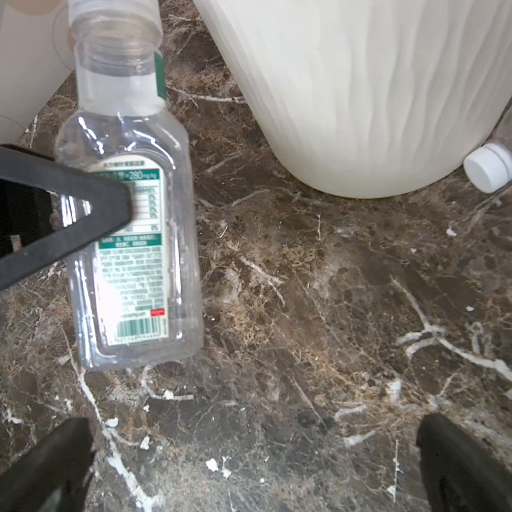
A person stands in front of the camera, facing it. Which of their hands, right or left, is nearer to the white cap at [488, 164]?
Answer:
left
If this photo were rotated 180 degrees, would the white-capped bottle at [135, 278] end up right of centre?
Answer:
yes
To make the white cap at [488, 164]'s bounding box enclose the white-capped bottle at [135, 278] as well, do you extend it on the left or right side?
Answer:
left
Suppose the white cap at [488, 164] were placed in the white-capped bottle at [135, 278]'s spot. Would it appear larger in the camera image than it does now?
Answer:
yes
